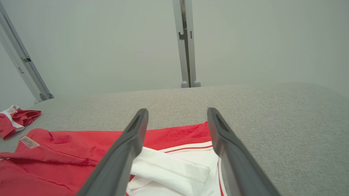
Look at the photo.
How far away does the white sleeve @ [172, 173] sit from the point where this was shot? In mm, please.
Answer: roughly 197 millimeters
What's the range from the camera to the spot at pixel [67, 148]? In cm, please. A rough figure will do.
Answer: roughly 27 centimeters
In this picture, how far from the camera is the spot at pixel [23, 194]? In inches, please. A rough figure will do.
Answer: roughly 8 inches
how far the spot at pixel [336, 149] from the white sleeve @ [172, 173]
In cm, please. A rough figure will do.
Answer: roughly 26 centimeters
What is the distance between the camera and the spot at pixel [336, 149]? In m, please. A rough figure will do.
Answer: roughly 0.23 meters
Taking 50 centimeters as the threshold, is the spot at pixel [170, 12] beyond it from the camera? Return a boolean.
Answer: true
